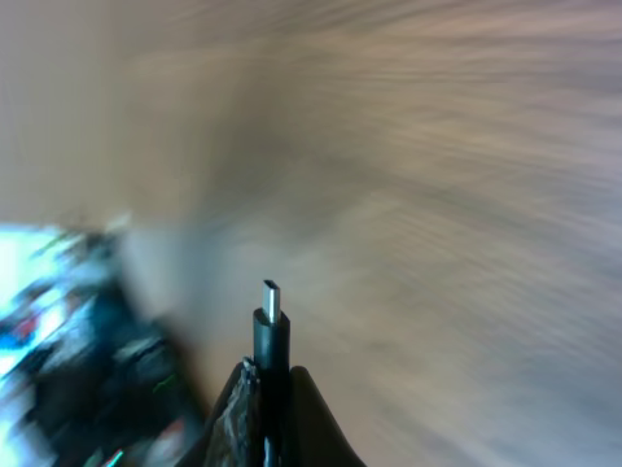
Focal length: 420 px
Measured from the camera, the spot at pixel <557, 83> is 0.160 m away.
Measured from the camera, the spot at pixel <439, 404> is 0.204 m away.
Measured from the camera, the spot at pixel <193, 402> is 0.450 m away.
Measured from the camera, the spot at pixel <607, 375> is 0.148 m away.
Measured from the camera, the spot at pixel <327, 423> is 0.067 m away.
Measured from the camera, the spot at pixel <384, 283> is 0.234 m away.
